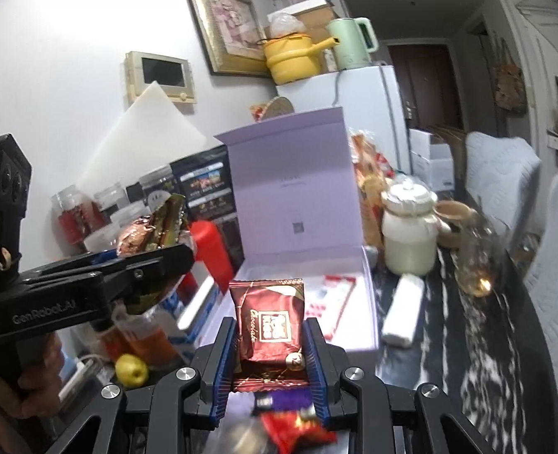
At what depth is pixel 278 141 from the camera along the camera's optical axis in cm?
44.7

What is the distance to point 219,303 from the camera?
384mm

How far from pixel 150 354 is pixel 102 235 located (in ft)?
0.614

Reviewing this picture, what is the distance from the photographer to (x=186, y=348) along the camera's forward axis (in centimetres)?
30.3

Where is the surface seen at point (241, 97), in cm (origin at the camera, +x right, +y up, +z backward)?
(-14.5, 52.0, -92.5)

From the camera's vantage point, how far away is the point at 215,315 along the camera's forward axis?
0.347 meters

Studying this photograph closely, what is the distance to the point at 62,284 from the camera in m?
0.074

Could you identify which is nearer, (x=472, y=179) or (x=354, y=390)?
(x=354, y=390)

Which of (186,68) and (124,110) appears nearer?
(124,110)

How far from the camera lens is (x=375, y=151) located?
372 mm

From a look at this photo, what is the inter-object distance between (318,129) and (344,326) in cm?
32.7

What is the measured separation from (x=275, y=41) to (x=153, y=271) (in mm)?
1092

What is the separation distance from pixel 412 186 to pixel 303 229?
201 millimetres

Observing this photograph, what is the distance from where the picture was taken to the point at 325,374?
7.6 cm

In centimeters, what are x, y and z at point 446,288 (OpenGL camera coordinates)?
(28.0, -9.3, -35.0)

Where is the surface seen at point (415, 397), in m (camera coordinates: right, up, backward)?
(0.048, -0.056, -0.064)

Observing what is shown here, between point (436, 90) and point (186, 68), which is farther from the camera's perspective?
point (436, 90)

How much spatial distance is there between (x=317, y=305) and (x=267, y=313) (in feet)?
0.930

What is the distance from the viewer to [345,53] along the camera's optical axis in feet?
2.819

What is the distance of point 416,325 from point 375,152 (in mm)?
266

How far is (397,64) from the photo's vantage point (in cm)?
286.3

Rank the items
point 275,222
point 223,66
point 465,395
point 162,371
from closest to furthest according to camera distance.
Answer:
point 465,395, point 162,371, point 275,222, point 223,66

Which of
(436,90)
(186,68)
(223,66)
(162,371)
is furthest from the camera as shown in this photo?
(436,90)
